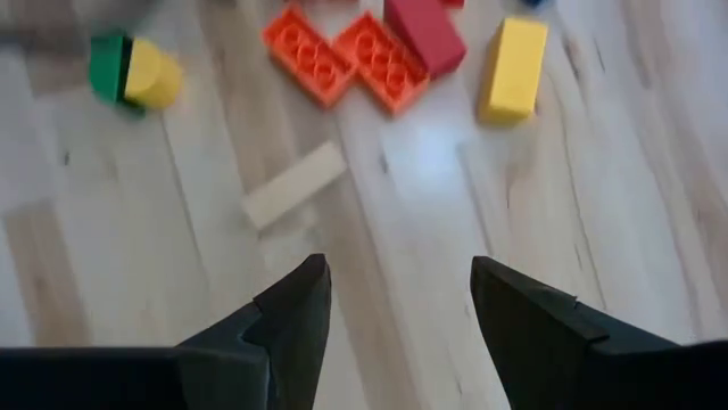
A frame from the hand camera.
Scanning the gripper right-to-left across the camera view, does it line up with the yellow block at x=514, y=68 after or before crossing where it is now?
Before.
If something struck the yellow block at x=514, y=68 on its right as seen in the photo, would the yellow block at x=514, y=68 move toward the edge or the middle of the frame?
The middle.
